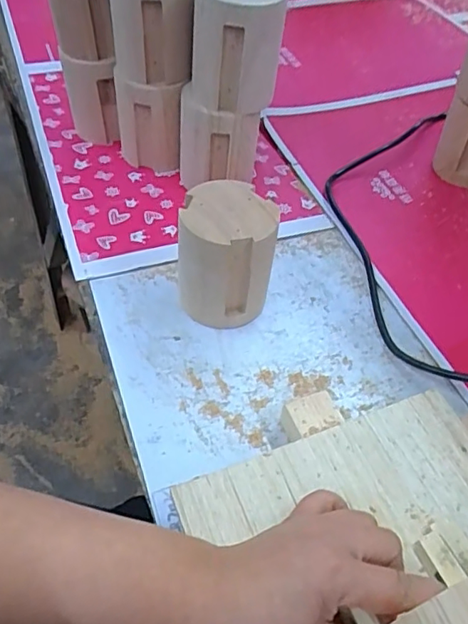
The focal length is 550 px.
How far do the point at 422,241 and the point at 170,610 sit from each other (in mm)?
443

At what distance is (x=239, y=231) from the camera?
41.5 cm

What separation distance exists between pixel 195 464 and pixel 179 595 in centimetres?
13.3

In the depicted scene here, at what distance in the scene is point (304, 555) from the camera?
0.278 meters

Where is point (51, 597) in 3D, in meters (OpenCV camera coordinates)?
(-0.084, 0.131, 0.261)

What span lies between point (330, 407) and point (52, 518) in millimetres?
208

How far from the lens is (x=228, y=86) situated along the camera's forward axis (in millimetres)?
506

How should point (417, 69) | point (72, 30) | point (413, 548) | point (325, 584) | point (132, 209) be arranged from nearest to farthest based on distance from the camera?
point (325, 584)
point (413, 548)
point (132, 209)
point (72, 30)
point (417, 69)

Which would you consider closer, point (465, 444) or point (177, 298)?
point (465, 444)

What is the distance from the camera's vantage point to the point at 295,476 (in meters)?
0.367

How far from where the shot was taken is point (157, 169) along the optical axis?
2.027ft

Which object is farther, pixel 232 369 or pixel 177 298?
pixel 177 298

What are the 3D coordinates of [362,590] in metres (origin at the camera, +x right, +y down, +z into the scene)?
(0.062, 0.134, 0.269)

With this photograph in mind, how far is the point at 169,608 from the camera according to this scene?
10.54 inches

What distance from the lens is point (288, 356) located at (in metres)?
0.467

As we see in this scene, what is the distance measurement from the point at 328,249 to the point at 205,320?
0.162m

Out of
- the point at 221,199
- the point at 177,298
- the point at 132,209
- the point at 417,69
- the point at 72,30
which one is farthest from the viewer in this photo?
the point at 417,69

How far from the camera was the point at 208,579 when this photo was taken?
0.277 meters

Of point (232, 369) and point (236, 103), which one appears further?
point (236, 103)

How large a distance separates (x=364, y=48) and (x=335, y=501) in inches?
30.70

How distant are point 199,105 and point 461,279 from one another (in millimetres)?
309

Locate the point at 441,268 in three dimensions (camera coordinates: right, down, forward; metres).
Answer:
(0.210, -0.045, 0.555)

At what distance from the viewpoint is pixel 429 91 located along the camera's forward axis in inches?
30.67
